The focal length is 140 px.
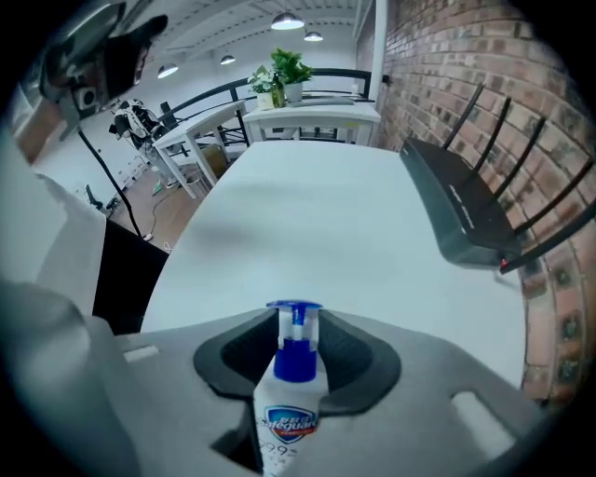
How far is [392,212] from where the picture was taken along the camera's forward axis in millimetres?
172

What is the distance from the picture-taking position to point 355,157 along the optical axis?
24.5 cm

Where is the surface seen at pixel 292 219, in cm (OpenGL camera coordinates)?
(-0.8, 2.5, -17.9)

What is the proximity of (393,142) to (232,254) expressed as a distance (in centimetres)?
122.8

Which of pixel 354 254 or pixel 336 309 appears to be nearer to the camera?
pixel 336 309

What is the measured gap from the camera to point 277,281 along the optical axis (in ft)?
0.460

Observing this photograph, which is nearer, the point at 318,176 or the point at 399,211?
the point at 399,211

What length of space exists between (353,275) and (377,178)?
0.176 meters

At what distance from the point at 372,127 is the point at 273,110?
1.455ft

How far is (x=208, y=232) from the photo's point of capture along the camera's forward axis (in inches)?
7.09

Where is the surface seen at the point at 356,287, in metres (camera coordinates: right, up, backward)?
(0.056, -0.048, -0.130)

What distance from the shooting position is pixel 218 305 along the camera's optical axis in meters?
0.130

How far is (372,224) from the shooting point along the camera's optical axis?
165mm

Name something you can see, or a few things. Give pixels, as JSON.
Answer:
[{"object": "white pump bottle", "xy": [290, 410]}]

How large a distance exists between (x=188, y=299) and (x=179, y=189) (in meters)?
2.290

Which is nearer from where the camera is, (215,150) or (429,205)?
(429,205)

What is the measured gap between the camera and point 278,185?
0.707 feet

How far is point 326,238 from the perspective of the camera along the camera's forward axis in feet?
0.527
